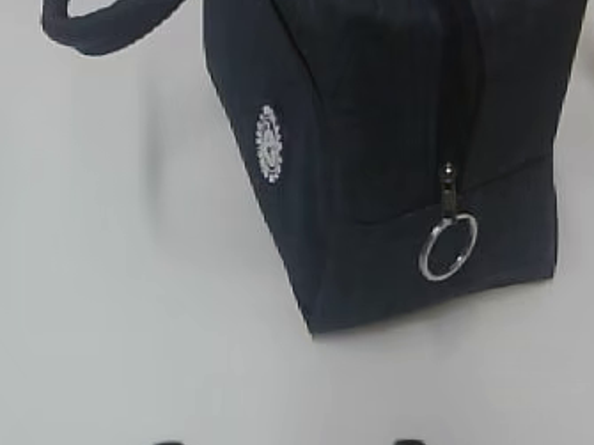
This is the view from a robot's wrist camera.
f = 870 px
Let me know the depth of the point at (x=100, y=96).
Approx. 43 centimeters

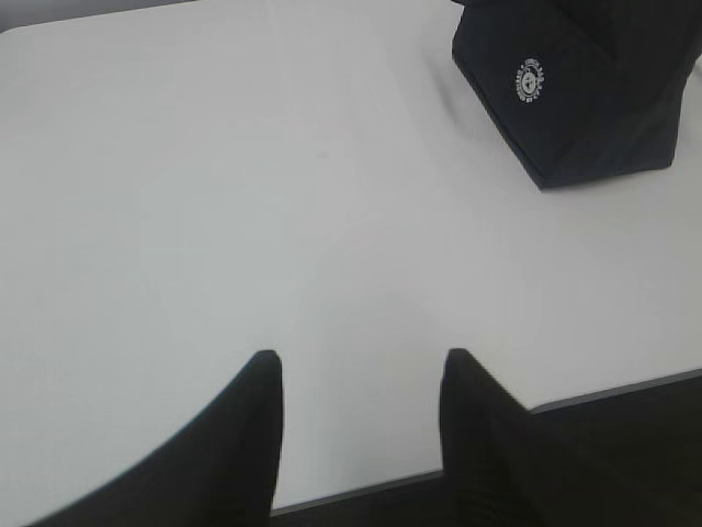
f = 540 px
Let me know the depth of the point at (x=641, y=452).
Approx. 33 centimeters

